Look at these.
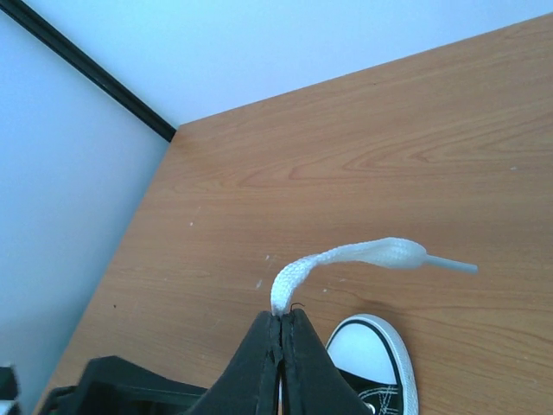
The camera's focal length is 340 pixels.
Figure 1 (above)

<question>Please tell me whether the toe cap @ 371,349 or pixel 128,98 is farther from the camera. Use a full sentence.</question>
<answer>Comparing the toe cap @ 371,349 with pixel 128,98, the object at greater depth is pixel 128,98.</answer>
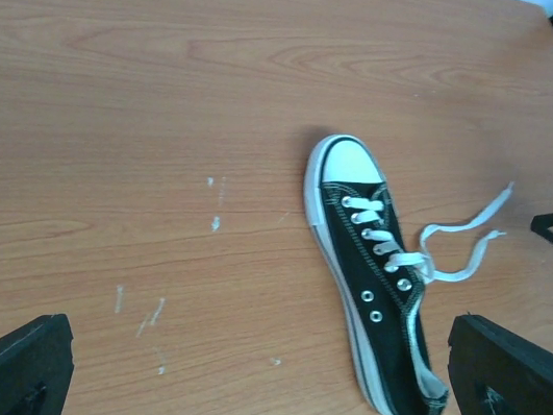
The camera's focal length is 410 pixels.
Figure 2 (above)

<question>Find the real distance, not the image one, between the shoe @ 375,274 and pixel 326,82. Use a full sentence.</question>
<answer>As the crow flies, the shoe @ 375,274 to pixel 326,82 is 22.6 cm.</answer>
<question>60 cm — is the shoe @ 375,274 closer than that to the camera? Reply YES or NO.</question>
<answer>YES</answer>
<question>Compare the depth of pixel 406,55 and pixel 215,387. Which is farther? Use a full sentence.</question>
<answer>Checking pixel 406,55 against pixel 215,387, the farther from the camera turns out to be pixel 406,55.</answer>
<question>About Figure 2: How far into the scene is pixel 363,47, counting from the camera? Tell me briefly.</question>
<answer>Along the camera's viewing axis, pixel 363,47 is 50.2 cm out.</answer>
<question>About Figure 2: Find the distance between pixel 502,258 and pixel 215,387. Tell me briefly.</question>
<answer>The distance of pixel 502,258 from pixel 215,387 is about 36.1 cm.</answer>
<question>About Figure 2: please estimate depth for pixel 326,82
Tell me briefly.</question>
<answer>Judging by eye, pixel 326,82 is 45.7 cm from the camera.</answer>
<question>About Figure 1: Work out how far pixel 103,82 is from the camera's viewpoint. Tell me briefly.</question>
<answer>The picture puts pixel 103,82 at a depth of 75.6 cm.</answer>
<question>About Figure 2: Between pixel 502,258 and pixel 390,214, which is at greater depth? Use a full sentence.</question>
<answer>Between pixel 502,258 and pixel 390,214, the one lying at greater depth is pixel 502,258.</answer>
